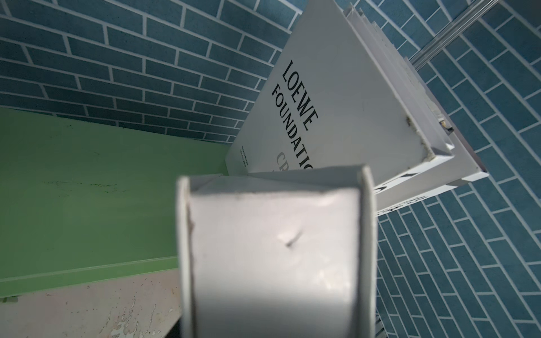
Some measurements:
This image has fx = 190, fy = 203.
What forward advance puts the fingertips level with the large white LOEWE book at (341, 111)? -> 10.5 cm
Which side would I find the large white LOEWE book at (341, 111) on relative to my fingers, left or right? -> right
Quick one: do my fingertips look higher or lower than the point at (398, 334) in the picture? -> higher
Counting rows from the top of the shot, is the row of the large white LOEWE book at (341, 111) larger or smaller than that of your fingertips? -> smaller
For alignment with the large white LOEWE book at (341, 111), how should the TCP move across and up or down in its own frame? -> 6.7 cm right, 6.7 cm up
